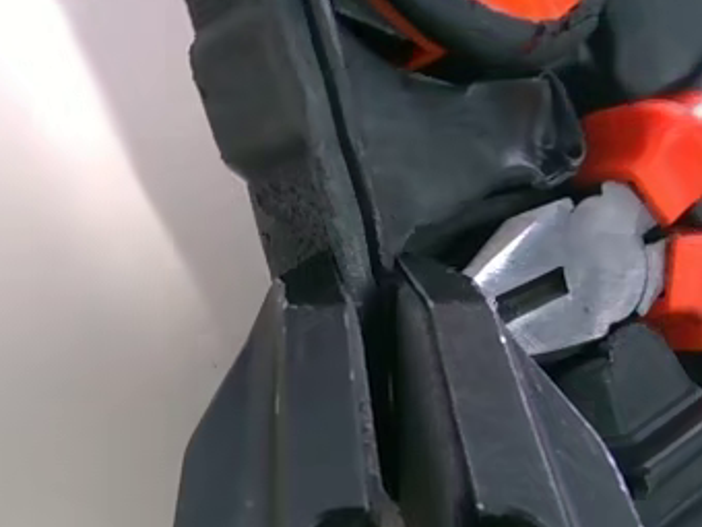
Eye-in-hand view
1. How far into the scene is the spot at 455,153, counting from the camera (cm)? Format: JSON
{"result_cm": 10.8}
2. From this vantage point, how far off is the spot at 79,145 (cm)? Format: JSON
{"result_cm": 13.9}
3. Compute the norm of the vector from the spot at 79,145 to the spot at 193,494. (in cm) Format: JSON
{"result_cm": 9.2}
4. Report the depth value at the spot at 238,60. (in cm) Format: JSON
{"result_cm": 9.1}
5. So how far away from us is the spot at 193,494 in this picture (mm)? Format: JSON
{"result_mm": 63}
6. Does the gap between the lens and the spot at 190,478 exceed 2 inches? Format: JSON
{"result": true}
